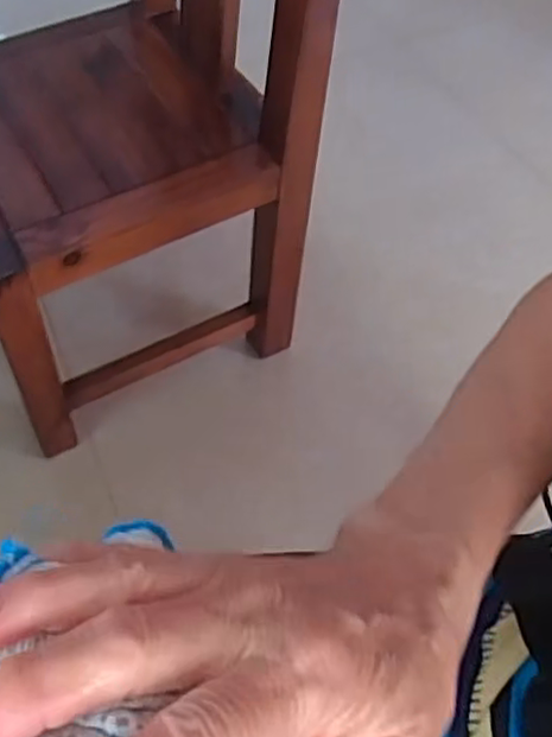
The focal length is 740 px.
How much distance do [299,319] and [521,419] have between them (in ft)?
3.106

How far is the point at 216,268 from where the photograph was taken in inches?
50.37

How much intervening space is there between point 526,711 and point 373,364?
0.941 metres

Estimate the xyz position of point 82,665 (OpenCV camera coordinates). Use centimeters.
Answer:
(-4.5, 6.7, 17.6)

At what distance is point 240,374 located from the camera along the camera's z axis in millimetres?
1205

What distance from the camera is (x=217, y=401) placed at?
118.7cm

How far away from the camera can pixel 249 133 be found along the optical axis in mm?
913

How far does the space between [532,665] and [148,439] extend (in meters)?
0.841

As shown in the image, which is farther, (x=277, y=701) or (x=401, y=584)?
(x=401, y=584)

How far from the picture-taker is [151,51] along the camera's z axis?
3.130 feet

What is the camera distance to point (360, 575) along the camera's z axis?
24.1 centimetres

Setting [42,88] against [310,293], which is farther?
[310,293]

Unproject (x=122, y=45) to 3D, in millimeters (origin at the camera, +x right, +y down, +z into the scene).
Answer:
(-210, -445, 963)

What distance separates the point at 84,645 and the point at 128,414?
98.0cm

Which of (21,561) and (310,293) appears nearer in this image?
(21,561)

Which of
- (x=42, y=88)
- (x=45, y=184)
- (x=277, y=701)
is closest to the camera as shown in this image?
(x=277, y=701)

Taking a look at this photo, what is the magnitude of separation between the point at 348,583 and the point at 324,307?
106.3cm

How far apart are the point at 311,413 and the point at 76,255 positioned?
0.544 meters

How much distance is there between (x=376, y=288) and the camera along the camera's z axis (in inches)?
52.37

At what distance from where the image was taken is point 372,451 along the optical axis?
1.211 metres

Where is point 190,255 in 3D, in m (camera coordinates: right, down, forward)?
(-0.146, -0.193, 1.243)

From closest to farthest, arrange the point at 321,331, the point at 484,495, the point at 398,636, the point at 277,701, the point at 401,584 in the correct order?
1. the point at 277,701
2. the point at 398,636
3. the point at 401,584
4. the point at 484,495
5. the point at 321,331

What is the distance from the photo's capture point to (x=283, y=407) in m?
1.211
